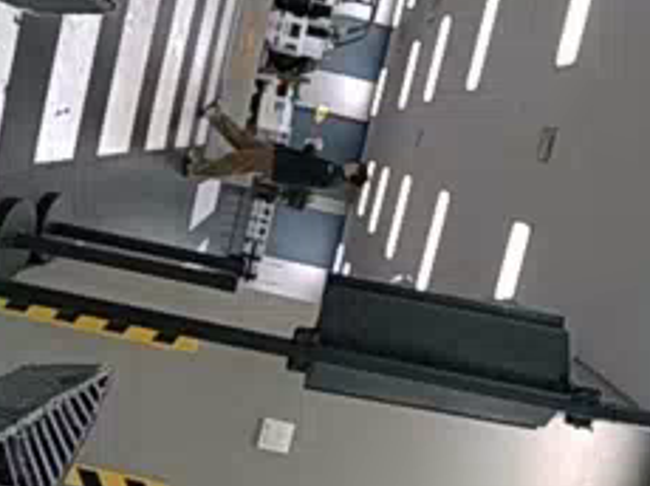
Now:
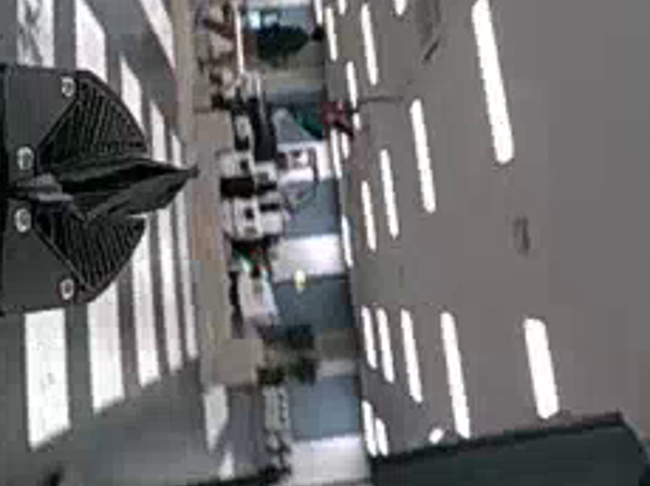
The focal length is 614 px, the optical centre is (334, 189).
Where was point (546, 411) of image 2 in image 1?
[501, 296]
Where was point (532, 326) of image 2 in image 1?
[519, 229]
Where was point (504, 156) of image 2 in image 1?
[563, 60]
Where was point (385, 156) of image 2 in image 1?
[447, 21]
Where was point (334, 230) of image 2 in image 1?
[371, 76]
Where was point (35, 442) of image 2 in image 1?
[39, 159]
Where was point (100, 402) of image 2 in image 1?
[104, 150]
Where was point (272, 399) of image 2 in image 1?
[259, 211]
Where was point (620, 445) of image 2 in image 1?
[551, 342]
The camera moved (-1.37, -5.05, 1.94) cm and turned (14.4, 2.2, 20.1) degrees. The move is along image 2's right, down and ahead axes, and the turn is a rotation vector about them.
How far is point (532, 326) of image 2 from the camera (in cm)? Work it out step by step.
In image 1: (519, 229)
Lens distortion: small
With the camera's turn undone = (519, 229) rotated by (-14.4, -2.2, -20.1) degrees = (530, 320)
Disparity in y = 320 - 326 = -6 px, too small to triangulate
Estimated depth ≈ 428.9 cm
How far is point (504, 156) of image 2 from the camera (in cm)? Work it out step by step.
In image 1: (563, 60)
Lens distortion: small
With the camera's turn undone = (563, 60) rotated by (-14.4, -2.2, -20.1) degrees = (500, 151)
Disparity in y = 151 - 156 = -5 px, too small to triangulate
Estimated depth ≈ 451.6 cm
